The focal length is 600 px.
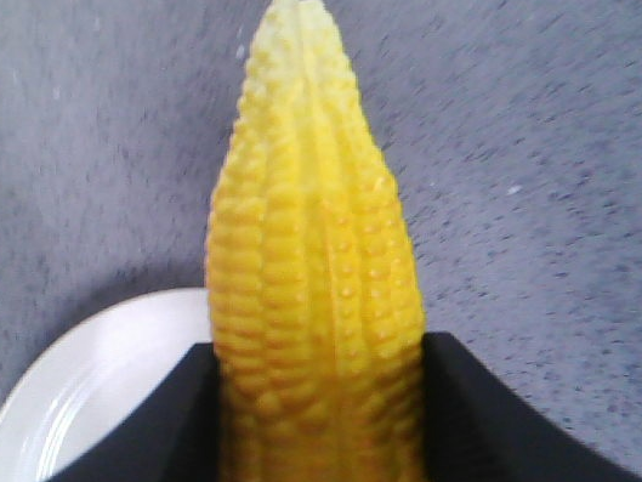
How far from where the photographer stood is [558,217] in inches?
10.75

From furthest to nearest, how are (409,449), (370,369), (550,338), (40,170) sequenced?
(40,170) → (550,338) → (370,369) → (409,449)

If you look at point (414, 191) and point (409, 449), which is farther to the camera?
point (414, 191)

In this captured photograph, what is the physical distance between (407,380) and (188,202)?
8.18 inches

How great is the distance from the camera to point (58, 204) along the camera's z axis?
0.297m

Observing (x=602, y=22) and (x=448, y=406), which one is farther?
(x=602, y=22)

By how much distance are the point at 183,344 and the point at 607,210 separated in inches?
7.80

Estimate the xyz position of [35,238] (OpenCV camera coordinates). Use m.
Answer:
(-0.140, -0.001, 0.297)

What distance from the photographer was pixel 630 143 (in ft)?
0.879

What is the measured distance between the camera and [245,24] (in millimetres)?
297

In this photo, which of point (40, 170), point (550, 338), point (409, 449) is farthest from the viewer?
point (40, 170)

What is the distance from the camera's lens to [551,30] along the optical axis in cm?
27.8

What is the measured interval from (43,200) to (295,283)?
0.797ft

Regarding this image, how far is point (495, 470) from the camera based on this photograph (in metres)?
0.074

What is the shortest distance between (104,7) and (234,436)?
0.273 m

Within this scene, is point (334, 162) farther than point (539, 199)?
No

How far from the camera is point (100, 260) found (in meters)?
0.293

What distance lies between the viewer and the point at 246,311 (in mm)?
99

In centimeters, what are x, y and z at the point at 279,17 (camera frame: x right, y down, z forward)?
(-0.7, -4.0, 10.8)

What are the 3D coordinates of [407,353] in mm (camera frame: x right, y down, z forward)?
(15, 20, 104)

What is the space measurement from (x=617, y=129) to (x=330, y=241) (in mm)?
222

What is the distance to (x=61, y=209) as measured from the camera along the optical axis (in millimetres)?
297

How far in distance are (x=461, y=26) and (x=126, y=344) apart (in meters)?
0.214
